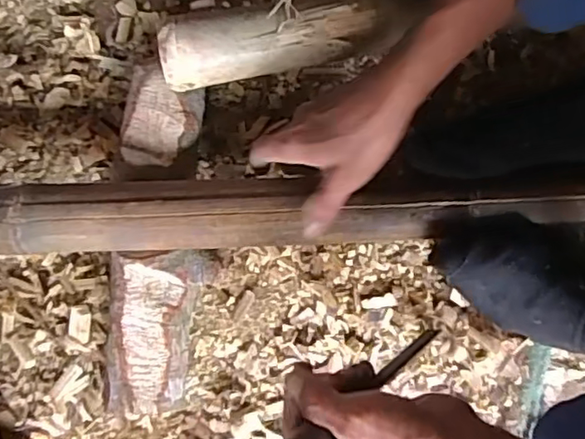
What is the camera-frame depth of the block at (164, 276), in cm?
55.9
